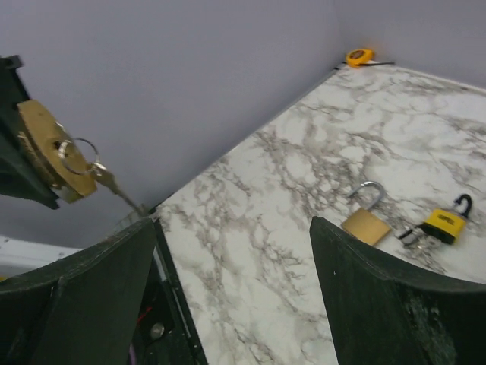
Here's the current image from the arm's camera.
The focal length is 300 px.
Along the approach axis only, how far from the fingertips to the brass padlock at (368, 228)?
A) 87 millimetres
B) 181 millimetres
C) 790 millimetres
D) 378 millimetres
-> B) 181 millimetres
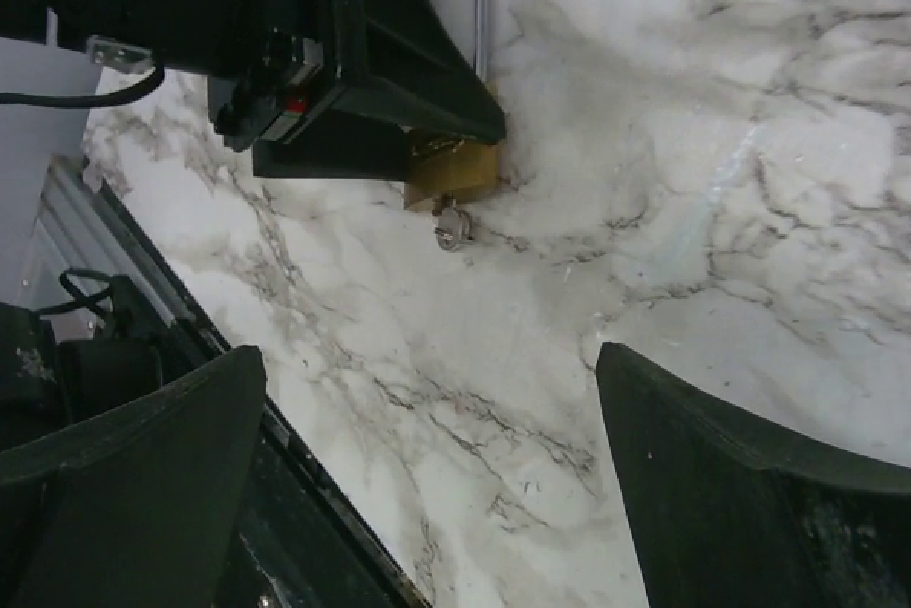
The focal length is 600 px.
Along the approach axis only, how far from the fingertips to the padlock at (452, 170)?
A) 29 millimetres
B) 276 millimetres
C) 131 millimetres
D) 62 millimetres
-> C) 131 millimetres
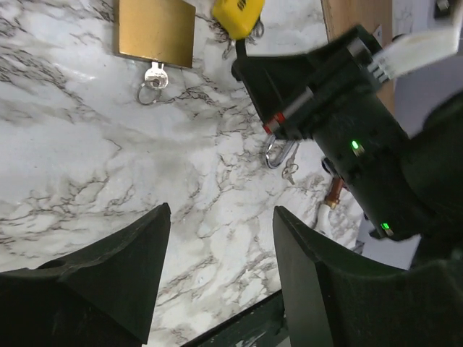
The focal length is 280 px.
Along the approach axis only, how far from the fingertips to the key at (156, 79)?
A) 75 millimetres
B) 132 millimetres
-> B) 132 millimetres
